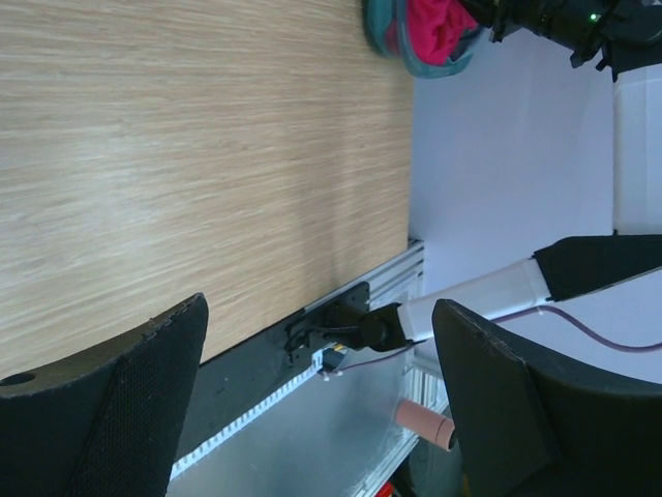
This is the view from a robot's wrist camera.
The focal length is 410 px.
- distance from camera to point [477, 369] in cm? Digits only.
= 10.6
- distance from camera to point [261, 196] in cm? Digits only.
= 51.0
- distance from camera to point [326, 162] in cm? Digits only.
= 59.1
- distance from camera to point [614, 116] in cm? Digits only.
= 43.2
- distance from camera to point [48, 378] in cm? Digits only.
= 7.5
